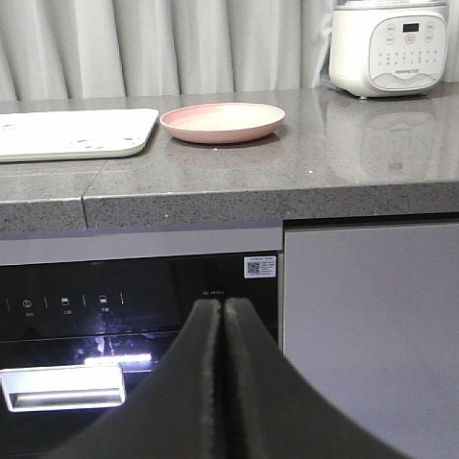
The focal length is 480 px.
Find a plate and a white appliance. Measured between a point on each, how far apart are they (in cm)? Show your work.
Plate: pixel (220, 122), depth ≈ 80.8 cm
White appliance: pixel (389, 45), depth ≈ 88.5 cm
Offset in the image plane ≈ 34.8 cm
Depth offset = 88.5 - 80.8 = 7.7 cm
Straight-line distance = sqrt(offset in the image plane^2 + depth offset^2) = sqrt(34.8^2 + 7.7^2) = 35.6 cm
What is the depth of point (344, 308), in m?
0.618
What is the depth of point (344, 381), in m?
0.670
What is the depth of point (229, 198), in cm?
53.9
